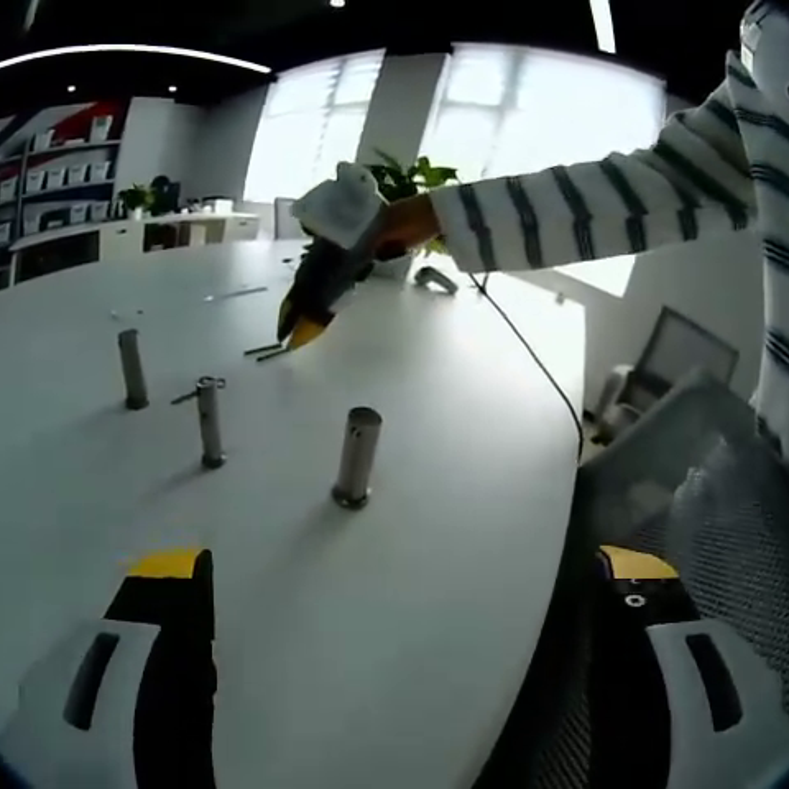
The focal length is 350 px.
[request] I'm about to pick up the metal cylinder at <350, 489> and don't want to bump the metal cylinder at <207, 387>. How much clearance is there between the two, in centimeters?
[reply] 7.9
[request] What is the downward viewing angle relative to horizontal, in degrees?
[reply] 29
